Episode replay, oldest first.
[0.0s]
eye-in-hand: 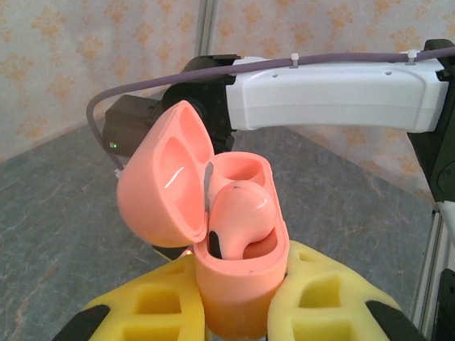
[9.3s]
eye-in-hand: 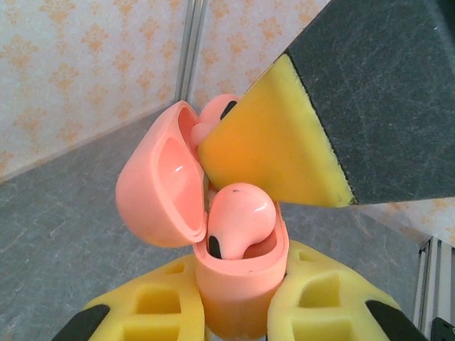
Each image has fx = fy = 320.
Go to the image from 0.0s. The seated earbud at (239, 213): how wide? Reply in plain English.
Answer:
The seated earbud at (239, 213): about 1.4 cm.
